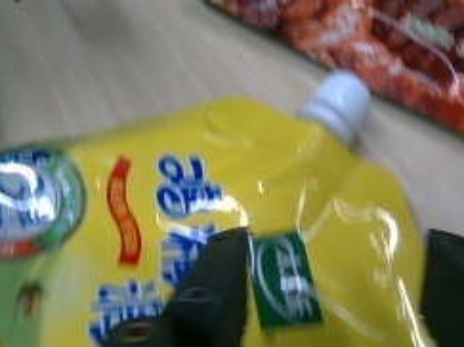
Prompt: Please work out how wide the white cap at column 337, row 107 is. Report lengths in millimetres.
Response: Close to 19 millimetres.

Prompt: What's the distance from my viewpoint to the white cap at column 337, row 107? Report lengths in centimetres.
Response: It's roughly 14.1 centimetres from the lens.

